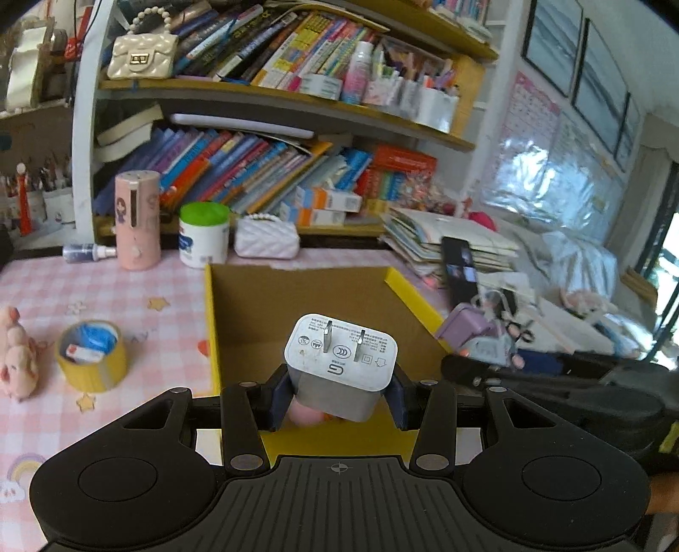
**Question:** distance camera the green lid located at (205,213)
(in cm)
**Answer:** 49 centimeters

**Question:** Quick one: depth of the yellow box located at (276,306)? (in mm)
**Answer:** 376 millimeters

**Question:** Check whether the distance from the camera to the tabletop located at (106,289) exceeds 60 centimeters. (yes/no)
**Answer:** no

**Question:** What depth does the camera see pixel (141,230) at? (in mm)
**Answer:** 436 millimeters

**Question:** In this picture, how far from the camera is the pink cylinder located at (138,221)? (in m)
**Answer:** 0.42 meters

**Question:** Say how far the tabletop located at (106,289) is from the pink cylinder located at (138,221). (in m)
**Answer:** 0.12 meters

